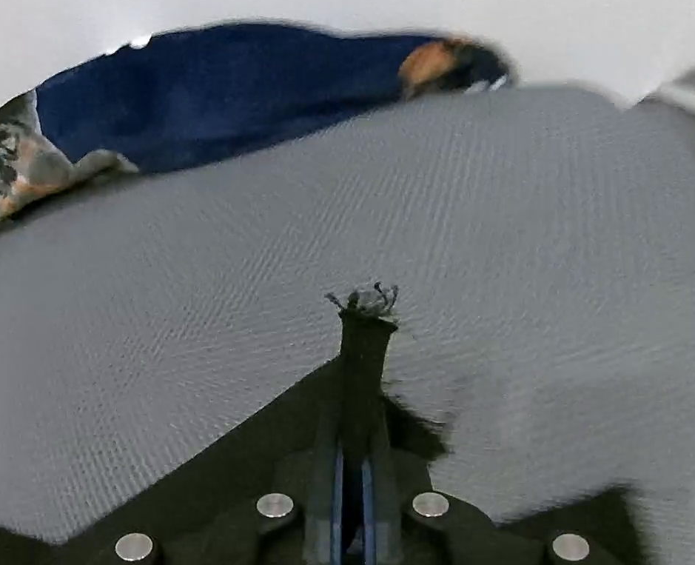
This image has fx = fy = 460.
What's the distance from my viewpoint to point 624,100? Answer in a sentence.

Point 624,100 is at a depth of 50.0 centimetres.

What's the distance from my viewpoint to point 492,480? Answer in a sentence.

Point 492,480 is at a depth of 18.0 centimetres.

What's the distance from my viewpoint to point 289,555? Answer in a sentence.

Point 289,555 is at a depth of 7.2 centimetres.

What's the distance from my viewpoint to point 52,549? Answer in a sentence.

Point 52,549 is at a depth of 17.6 centimetres.

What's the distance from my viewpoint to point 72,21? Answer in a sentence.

Point 72,21 is at a depth of 36.2 centimetres.

